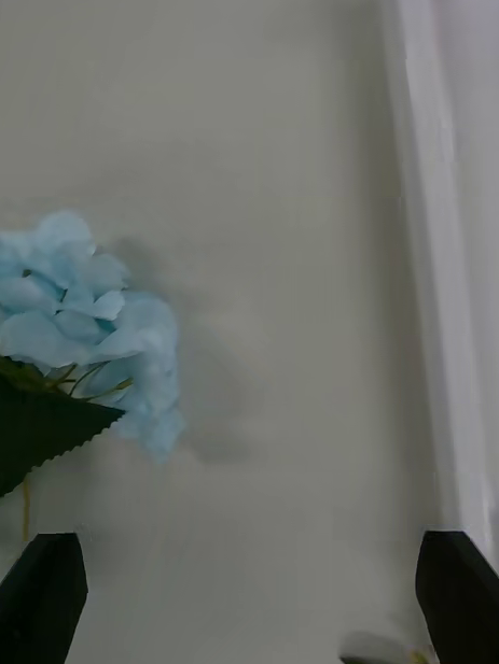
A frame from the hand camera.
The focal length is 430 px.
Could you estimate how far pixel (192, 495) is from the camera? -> Around 25.8 cm
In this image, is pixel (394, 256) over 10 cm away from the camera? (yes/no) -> Yes
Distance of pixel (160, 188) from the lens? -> Around 23.9 cm
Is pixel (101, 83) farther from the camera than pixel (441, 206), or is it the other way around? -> Pixel (101, 83)
